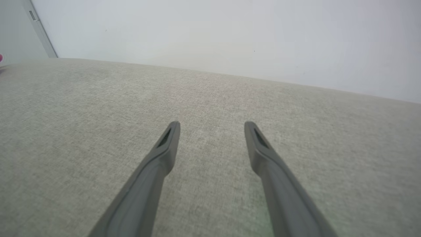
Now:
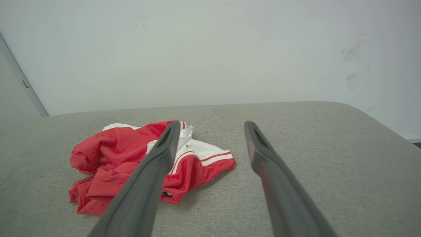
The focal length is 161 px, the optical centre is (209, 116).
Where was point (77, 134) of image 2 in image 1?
[40, 87]
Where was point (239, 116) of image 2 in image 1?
[352, 116]
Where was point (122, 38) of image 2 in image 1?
out of view
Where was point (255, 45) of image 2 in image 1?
out of view
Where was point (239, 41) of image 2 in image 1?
out of view
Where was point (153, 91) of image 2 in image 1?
[182, 46]
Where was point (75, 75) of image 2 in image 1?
[88, 10]
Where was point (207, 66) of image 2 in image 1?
[275, 15]
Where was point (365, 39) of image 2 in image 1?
out of view
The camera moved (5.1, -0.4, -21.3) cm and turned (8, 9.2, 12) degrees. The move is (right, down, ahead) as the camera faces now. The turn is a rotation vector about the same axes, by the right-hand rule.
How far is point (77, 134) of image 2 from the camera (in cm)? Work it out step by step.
Match in image 1: (40, 87)
Lens distortion: too large to triangulate
Estimated depth ≈ 39.7 cm
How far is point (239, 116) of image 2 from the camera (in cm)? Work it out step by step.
Match in image 1: (352, 116)
Lens distortion: too large to triangulate
Estimated depth ≈ 40.9 cm
